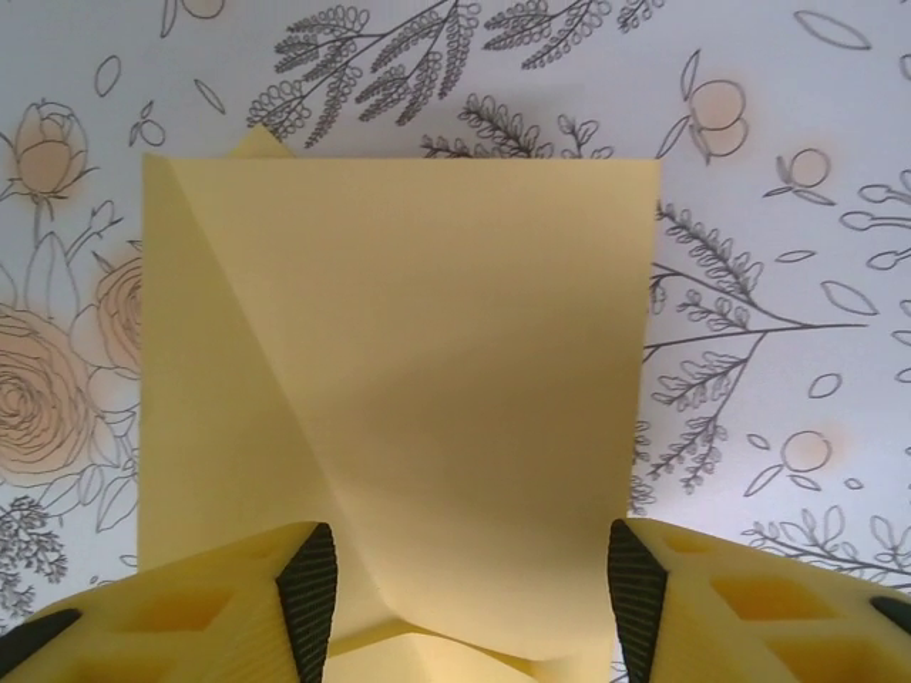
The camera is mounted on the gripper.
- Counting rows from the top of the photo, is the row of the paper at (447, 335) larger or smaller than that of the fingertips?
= smaller
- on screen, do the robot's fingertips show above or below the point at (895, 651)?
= above
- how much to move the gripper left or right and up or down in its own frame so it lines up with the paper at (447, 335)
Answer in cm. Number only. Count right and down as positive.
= (-0.4, -2.8)
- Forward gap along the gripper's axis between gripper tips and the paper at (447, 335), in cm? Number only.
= 2.4
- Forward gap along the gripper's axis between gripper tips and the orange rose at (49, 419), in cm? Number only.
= 3.7
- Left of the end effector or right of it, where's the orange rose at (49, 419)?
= left
